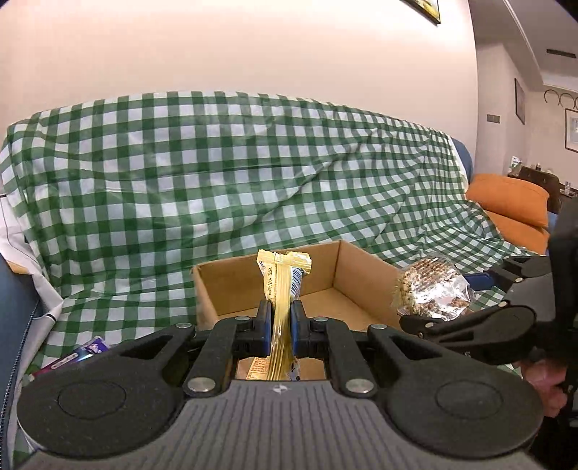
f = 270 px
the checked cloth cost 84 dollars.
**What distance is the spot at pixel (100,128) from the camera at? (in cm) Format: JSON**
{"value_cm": 46.3}

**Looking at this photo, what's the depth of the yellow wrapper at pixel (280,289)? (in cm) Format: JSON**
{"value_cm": 13.9}

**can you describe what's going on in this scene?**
a black gripper is holding a yellow and white wrapper in front of an open cardboard box, on what looks like a couch covered with a green and white checked cloth. on the right, another black gripper holds a shiny, crinkled silvery item, with a hand visible below it. there's an orange cushion and a plain pale wall in the background.

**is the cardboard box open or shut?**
open

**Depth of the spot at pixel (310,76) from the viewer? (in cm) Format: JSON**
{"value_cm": 79.2}

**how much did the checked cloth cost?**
it cost 84 dollars.

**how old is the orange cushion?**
can't tell from the photo

